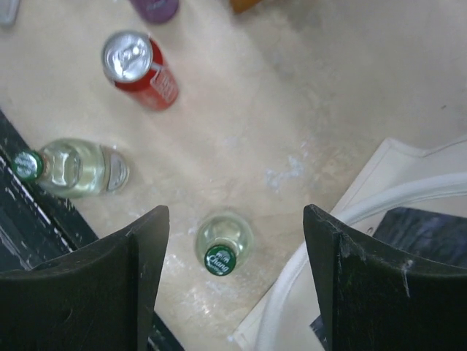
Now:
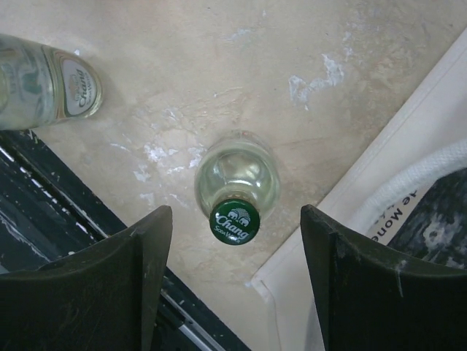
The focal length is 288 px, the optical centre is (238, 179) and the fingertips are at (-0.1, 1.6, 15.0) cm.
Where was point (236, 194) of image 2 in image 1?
[222, 243]
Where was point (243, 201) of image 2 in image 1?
[227, 247]
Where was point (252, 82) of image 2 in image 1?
[238, 172]
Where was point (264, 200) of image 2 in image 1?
[243, 252]
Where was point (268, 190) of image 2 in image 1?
[246, 246]
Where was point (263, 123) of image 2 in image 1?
[245, 201]
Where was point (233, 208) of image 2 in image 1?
[220, 250]
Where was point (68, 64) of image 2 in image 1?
[113, 157]
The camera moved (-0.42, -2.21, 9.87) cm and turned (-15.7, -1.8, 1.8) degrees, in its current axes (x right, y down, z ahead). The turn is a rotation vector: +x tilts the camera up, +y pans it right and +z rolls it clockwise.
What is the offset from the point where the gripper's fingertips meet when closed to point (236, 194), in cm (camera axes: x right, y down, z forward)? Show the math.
In image 1: (222, 243)
Lens distortion: small
Corrected for the turn = (222, 243) rotated by (15.7, 1.8, -1.8) degrees = (232, 163)
Parallax in y = 163 - 194 = -31 px
Pixels from centre = 163 - 179 = -16 px
Depth = (focal length * move down - pixels from centre * move ahead) / parallax = (288 * (-2.21) - (-16) * 9.87) / (-31) = (-636.48 - (-157.92)) / (-31) = -478.56 / (-31) = 15.4 cm
Right of the camera = (x - centre x) * depth / focal length = (236 - 238) * 15.4 / 288 = -0.1 cm
Down from the camera = (y - centre y) * depth / focal length = (194 - 179) * 15.4 / 288 = 0.8 cm
Offset = (right, down, depth) - fingertips = (-0.1, 0.8, 15.4) - (-0.1, 1.6, 15.0) = (0.0, -0.8, 0.4) cm
Between the fingers? maybe
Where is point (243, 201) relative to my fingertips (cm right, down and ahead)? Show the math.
In image 1: (227, 247)
Lens distortion: small
Corrected for the turn = (227, 247) rotated by (15.7, 1.8, -1.8) degrees = (237, 167)
Parallax in y = 167 - 201 = -34 px
Pixels from centre = 167 - 179 = -12 px
Depth = (focal length * move down - pixels from centre * move ahead) / parallax = (288 * (-2.21) - (-12) * 9.87) / (-34) = (-636.48 - (-118.44)) / (-34) = -518.04 / (-34) = 15.2 cm
Right of the camera = (x - centre x) * depth / focal length = (243 - 238) * 15.2 / 288 = 0.3 cm
Down from the camera = (y - centre y) * depth / focal length = (201 - 179) * 15.2 / 288 = 1.2 cm
Offset = (right, down, depth) - fingertips = (0.3, 1.2, 15.2) - (-0.1, 1.6, 15.0) = (0.4, -0.4, 0.2) cm
Between the fingers? yes
